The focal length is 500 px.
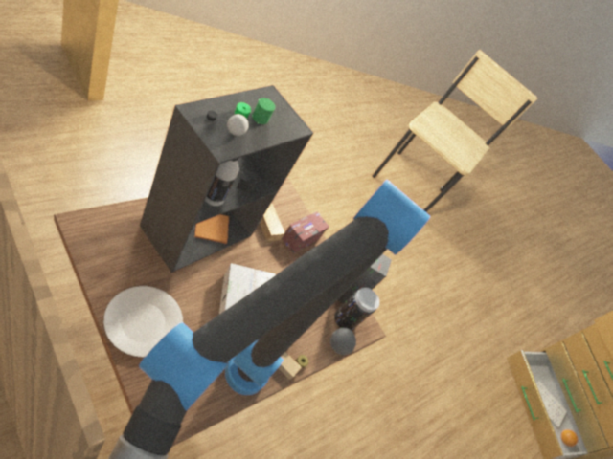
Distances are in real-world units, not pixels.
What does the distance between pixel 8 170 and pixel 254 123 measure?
1.550 metres

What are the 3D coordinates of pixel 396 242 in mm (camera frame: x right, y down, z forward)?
(136, 20, 755)

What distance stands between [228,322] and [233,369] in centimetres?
55.8

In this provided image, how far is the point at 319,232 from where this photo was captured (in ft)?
5.026

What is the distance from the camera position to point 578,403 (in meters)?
2.483

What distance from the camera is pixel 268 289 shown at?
0.712m

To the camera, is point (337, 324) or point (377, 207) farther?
point (337, 324)

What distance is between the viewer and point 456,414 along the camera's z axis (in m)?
2.383

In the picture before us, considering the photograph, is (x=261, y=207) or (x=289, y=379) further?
(x=261, y=207)

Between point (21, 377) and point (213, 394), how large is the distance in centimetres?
41.7

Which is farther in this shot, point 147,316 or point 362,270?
point 147,316

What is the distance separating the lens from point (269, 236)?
149.8cm

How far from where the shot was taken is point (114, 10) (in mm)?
2177

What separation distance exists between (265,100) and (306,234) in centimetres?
50.5

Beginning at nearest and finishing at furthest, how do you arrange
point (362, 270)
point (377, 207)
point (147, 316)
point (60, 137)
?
point (377, 207) < point (362, 270) < point (147, 316) < point (60, 137)

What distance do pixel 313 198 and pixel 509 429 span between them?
155.0 centimetres

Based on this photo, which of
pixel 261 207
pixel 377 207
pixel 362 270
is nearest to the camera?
pixel 377 207

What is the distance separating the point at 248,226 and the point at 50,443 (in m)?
0.751

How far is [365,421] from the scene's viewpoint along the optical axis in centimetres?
216.4

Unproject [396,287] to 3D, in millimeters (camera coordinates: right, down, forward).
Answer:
(483, 312, 2687)

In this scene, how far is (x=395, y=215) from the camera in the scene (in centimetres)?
74.7

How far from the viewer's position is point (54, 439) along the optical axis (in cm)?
86.7

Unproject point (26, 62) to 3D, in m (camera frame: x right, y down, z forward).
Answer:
(-1.406, -0.839, 2.502)
